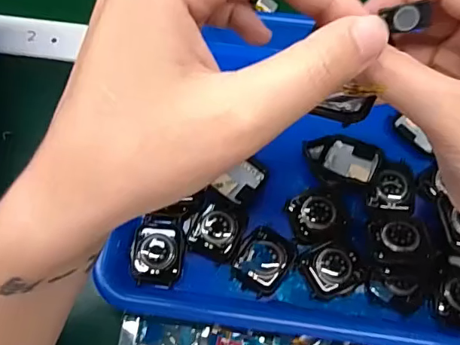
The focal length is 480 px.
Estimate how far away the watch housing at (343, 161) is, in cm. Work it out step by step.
Edge pixels: (303, 152), (382, 161)
Physical size ~ 5.9 cm
Size in the image = sqrt((382 - 303)**2 + (161 - 152)**2) = 80 px
Distance from the camera = focal length * physical size / size in the image = 480 * 5.9 / 80 = 35.4 cm
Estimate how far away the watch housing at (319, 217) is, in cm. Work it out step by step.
Edge pixels: (289, 225), (342, 208)
Physical size ~ 4.1 cm
Size in the image = sqrt((342 - 289)**2 + (225 - 208)**2) = 56 px
Distance from the camera = focal length * physical size / size in the image = 480 * 4.1 / 56 = 35.1 cm
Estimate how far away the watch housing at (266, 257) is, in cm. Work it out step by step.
Edge pixels: (274, 232), (242, 289)
Physical size ~ 4.7 cm
Size in the image = sqrt((274 - 242)**2 + (289 - 232)**2) = 65 px
Distance from the camera = focal length * physical size / size in the image = 480 * 4.7 / 65 = 34.7 cm
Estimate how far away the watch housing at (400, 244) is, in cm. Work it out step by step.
Edge pixels: (367, 243), (431, 243)
Physical size ~ 4.4 cm
Size in the image = 431 - 367 = 64 px
Distance from the camera = focal length * physical size / size in the image = 480 * 4.4 / 64 = 33.0 cm
